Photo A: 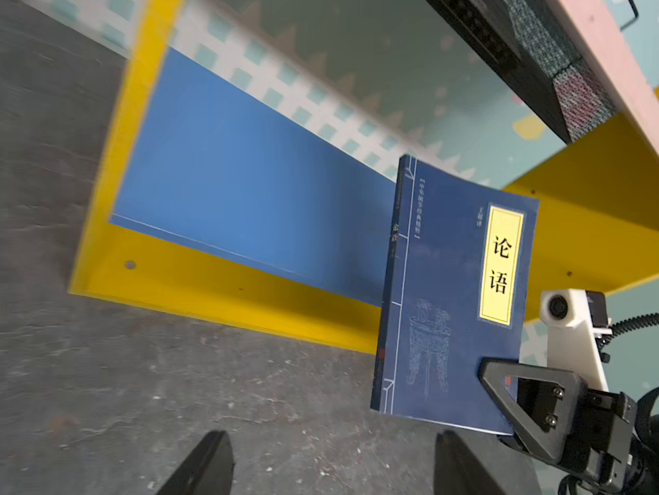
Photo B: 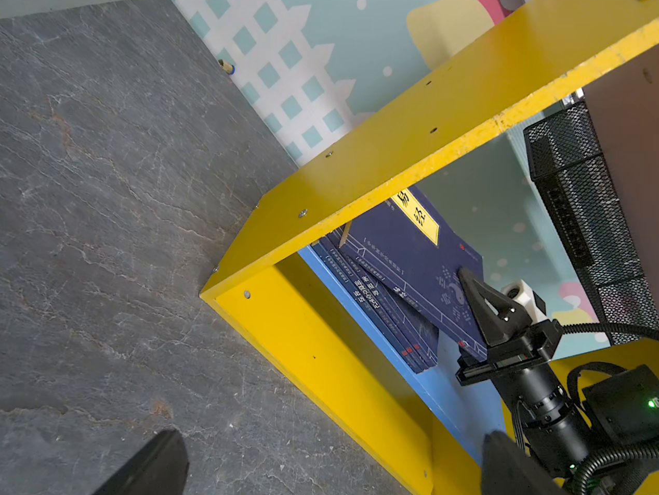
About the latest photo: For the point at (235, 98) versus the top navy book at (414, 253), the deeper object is the point at (235, 98).
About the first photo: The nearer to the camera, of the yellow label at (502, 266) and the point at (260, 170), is the yellow label at (502, 266).
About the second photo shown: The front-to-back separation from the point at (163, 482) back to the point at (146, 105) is 12.8in.
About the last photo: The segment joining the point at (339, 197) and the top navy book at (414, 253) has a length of 4.0in.
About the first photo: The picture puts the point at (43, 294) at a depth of 12.6in.
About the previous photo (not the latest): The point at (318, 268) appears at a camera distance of 13.9in.
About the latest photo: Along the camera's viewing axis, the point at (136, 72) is 16.4in out.
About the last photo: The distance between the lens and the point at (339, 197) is 11.7in.
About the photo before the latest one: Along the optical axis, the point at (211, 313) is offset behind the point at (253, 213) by 2.7in.
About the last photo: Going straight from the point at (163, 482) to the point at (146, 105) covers 16.6in.
